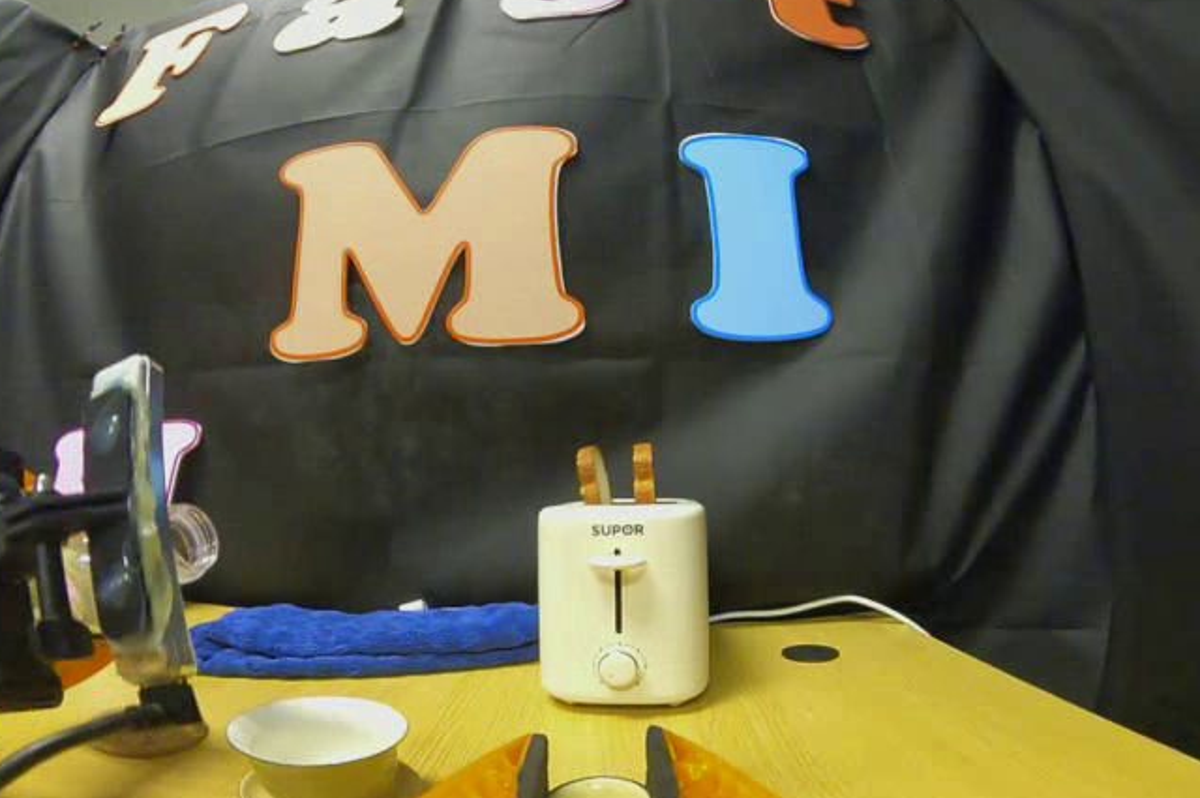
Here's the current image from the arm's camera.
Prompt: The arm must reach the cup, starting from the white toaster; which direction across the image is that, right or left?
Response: left

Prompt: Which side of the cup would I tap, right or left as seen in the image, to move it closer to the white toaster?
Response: left

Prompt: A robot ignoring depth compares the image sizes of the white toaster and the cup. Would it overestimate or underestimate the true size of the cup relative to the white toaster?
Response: overestimate

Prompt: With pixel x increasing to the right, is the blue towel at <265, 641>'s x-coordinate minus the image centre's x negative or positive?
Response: negative

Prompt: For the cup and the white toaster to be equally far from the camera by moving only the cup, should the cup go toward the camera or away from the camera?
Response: away from the camera

